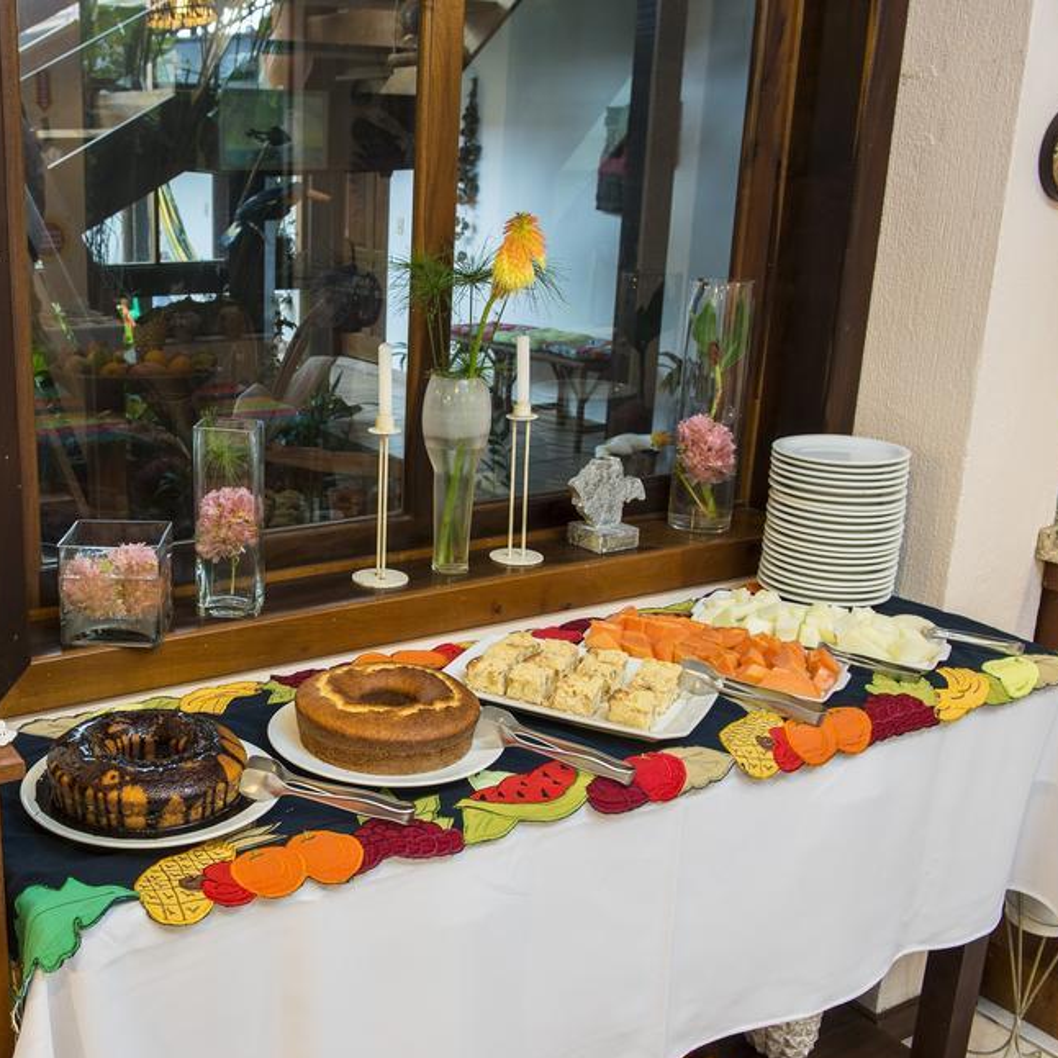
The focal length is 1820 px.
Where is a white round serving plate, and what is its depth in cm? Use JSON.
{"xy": [136, 844], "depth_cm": 182.3}
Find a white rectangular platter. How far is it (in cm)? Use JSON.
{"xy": [654, 732], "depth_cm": 210.1}
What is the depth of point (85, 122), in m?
2.167
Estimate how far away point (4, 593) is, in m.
2.070
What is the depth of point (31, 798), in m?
1.920
